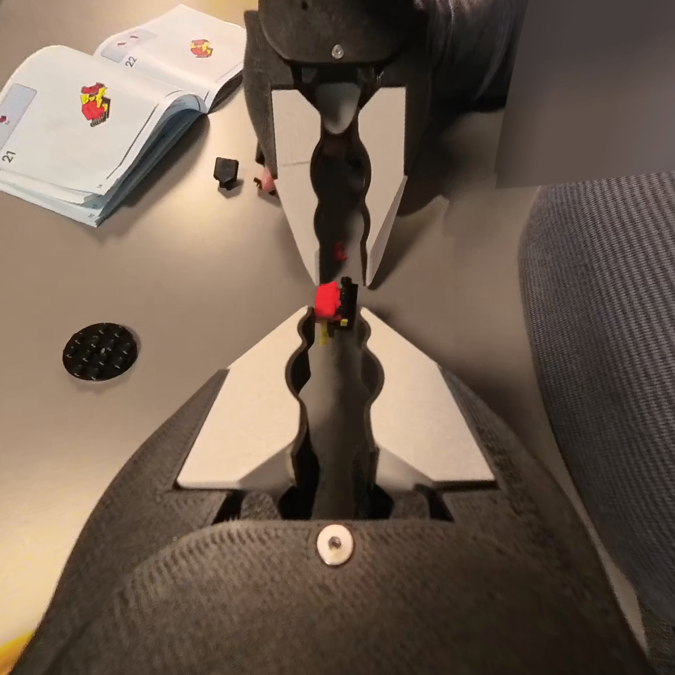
The depth of pixel (x=19, y=588) is 0.12m.
In this image, the depth of pixel (x=321, y=78) is roughly 0.16m.
Depth-wise, of pixel (x=7, y=477) and pixel (x=515, y=491), the nearer is pixel (x=515, y=491).
Pixel (x=505, y=452) is at a depth of 0.07m.
Pixel (x=88, y=470) has a depth from the camera of 0.14m.
